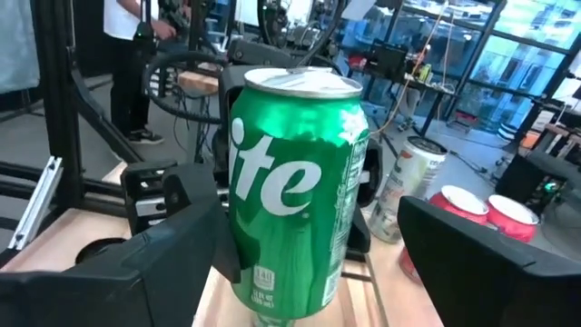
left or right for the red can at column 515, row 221 Right.
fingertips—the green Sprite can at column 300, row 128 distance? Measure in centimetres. Around 3.1cm.
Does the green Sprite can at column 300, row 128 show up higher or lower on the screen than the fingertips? Higher.
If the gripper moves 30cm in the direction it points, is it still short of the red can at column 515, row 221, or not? No.
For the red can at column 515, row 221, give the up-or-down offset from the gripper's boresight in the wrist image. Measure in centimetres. 13.1cm down.
